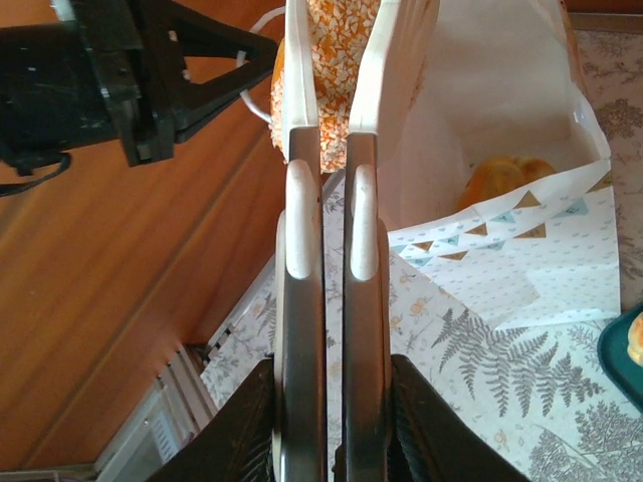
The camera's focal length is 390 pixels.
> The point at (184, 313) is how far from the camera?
65.9 centimeters.
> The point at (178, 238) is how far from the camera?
58.2 centimeters.
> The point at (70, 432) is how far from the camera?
64.3 centimeters.
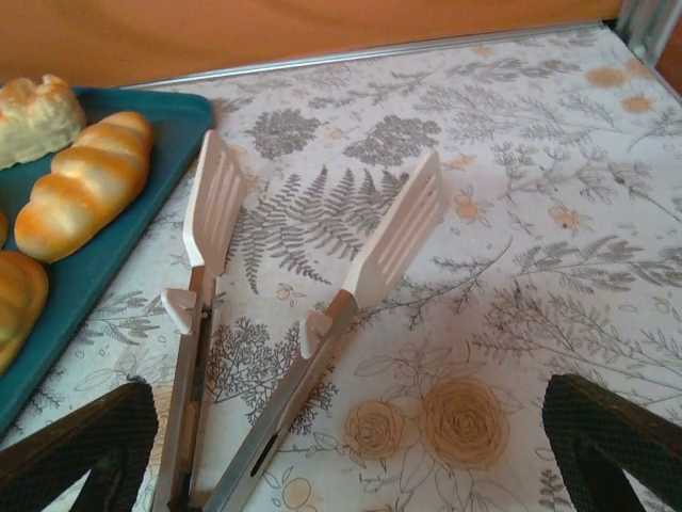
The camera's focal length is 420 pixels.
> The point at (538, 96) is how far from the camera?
32.4 centimeters.
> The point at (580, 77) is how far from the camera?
33.3 centimeters.
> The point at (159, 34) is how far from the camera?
40.8 centimeters.
